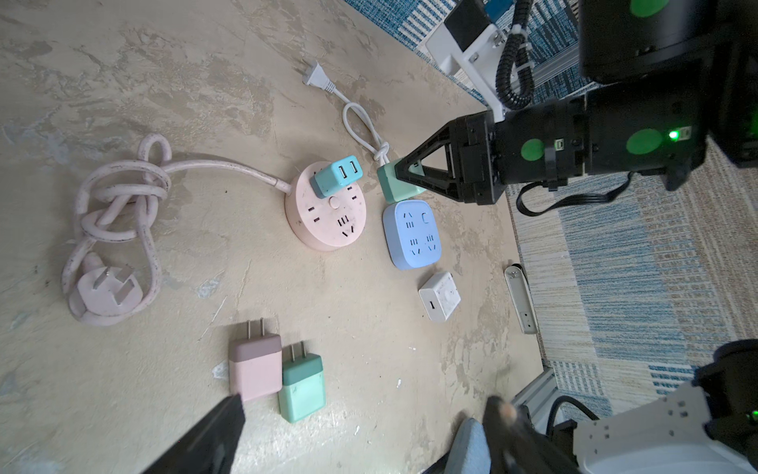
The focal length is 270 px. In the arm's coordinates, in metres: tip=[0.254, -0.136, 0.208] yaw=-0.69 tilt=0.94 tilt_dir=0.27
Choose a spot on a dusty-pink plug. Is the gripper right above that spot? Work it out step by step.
Dusty-pink plug: pixel (254, 369)
Going straight down, the gripper lands at: (226, 335)
Offset right in the picture: about 0.019 m
Offset up in the picture: about -0.026 m
Picture right, in the arm's axes = (cos(yaw), sin(yaw)) = (cos(-0.69), sin(-0.69)) = (0.771, -0.637)
Picture up, in the arm's axes = (-sin(yaw), cos(yaw)) = (0.637, 0.771)
Move = offset right * picture right + offset up * picture up = 0.019 * (0.771, -0.637) + (-0.026) * (0.637, 0.771) = (-0.002, -0.032) m
New position = tip + move = (0.254, -0.136) + (-0.002, -0.032) = (0.252, -0.168) m
Length of the move = sqrt((-0.002)^2 + (-0.032)^2) = 0.032 m
Lined up (within 0.02 m)? 0.032 >= 0.02, so no
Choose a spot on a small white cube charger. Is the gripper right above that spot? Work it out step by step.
Small white cube charger: pixel (438, 295)
Going straight down, the gripper lands at: (226, 335)
Offset right in the picture: about 0.287 m
Offset up in the picture: about 0.035 m
Picture right, in the arm's axes = (cos(yaw), sin(yaw)) = (cos(-0.69), sin(-0.69)) = (0.771, -0.637)
Picture up, in the arm's axes = (-sin(yaw), cos(yaw)) = (0.637, 0.771)
Move = offset right * picture right + offset up * picture up = 0.287 * (0.771, -0.637) + 0.035 * (0.637, 0.771) = (0.244, -0.156) m
New position = tip + move = (0.254, -0.136) + (0.244, -0.156) = (0.498, -0.292) m
Length of the move = sqrt(0.244^2 + (-0.156)^2) = 0.290 m
Lined up (within 0.02 m)? 0.290 >= 0.02, so no
